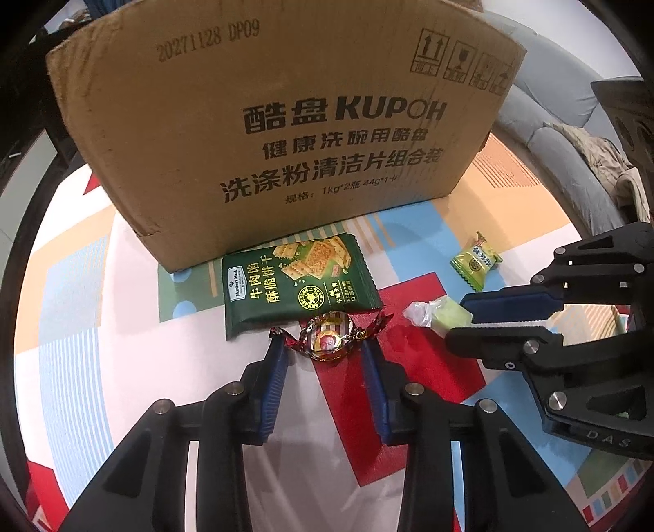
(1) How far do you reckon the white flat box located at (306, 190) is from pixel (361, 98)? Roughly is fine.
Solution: White flat box not found.
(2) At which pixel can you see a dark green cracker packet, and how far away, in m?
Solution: (298, 282), 0.14 metres
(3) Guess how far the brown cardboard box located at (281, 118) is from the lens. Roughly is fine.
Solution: 0.08 metres.
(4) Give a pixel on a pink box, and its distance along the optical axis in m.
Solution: Not visible.
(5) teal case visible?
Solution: No.
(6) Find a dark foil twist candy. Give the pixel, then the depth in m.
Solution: (329, 336), 0.11 metres
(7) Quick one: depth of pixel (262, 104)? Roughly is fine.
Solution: 0.07 metres.
